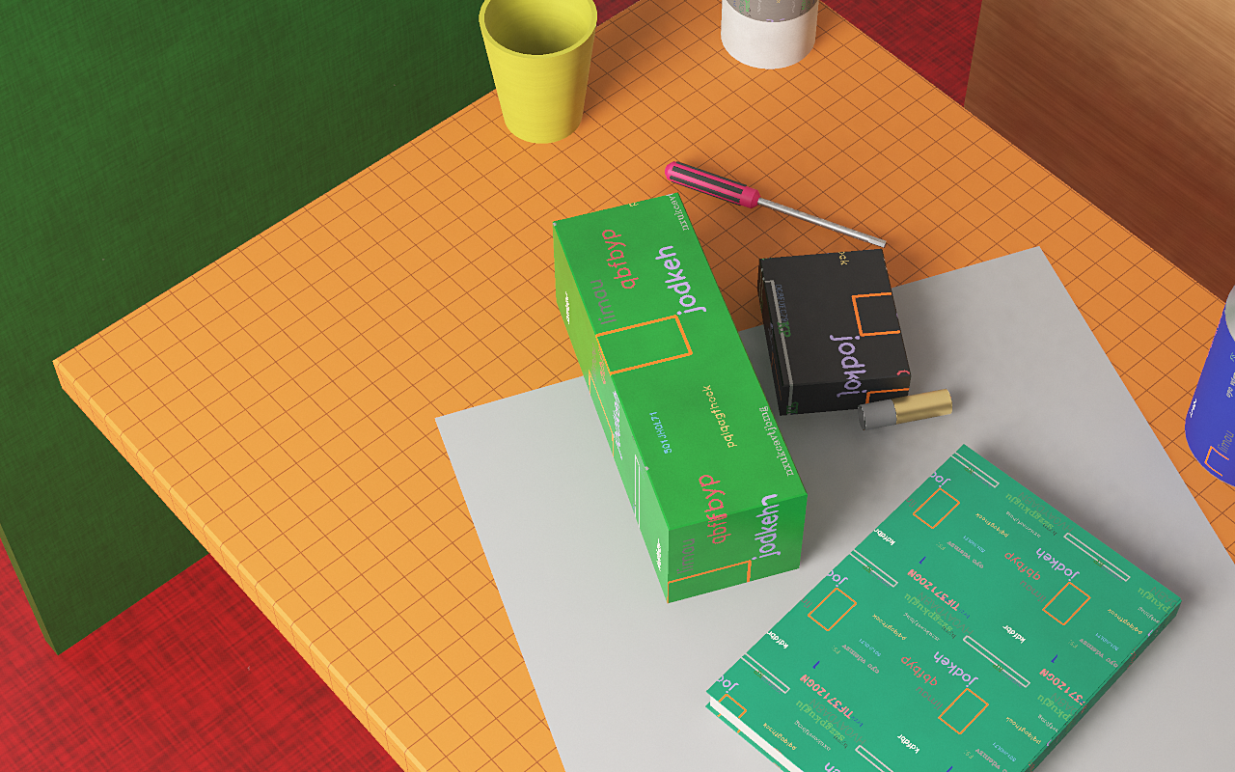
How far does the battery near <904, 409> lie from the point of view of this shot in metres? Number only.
1.17

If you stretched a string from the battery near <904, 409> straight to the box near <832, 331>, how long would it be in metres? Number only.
0.06

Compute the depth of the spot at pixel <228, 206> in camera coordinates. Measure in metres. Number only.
1.62

